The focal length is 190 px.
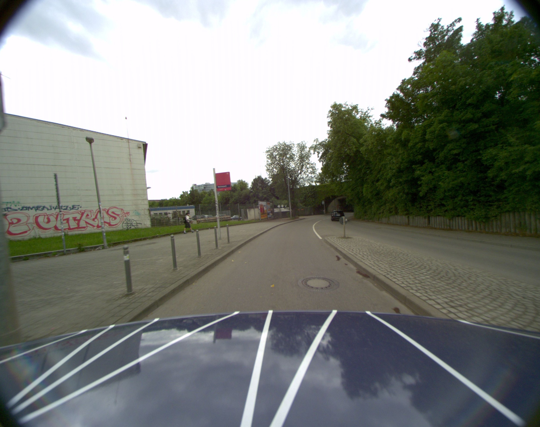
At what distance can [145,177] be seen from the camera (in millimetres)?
18892

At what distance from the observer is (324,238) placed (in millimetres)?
10750

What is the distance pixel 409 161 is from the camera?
12485mm

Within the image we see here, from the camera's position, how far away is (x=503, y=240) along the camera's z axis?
8.02 metres

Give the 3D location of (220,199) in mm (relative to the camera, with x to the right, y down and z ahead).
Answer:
(-16995, -5563, 64397)

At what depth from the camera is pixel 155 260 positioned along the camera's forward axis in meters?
7.06

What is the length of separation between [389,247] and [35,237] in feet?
79.2

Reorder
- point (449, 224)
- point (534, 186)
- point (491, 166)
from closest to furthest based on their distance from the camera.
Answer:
point (534, 186) < point (491, 166) < point (449, 224)

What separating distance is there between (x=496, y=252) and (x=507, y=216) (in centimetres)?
381

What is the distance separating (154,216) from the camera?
21456 millimetres

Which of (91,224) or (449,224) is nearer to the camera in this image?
(449,224)

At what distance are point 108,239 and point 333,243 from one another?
13.9m

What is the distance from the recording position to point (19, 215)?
14.4 m

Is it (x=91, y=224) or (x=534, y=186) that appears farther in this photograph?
(x=91, y=224)

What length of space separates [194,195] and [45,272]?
73.4m

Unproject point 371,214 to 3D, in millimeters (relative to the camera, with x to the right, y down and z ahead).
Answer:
(11601, -190, 21964)

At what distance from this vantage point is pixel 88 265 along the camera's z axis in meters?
7.52

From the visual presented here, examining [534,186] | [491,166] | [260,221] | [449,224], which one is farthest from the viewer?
[260,221]

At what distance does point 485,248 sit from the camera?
7.32m

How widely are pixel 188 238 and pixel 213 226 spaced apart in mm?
5728

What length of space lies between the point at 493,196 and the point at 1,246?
2847cm

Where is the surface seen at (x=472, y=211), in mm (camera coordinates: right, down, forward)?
(11057, -210, 10410)

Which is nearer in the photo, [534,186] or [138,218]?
[534,186]
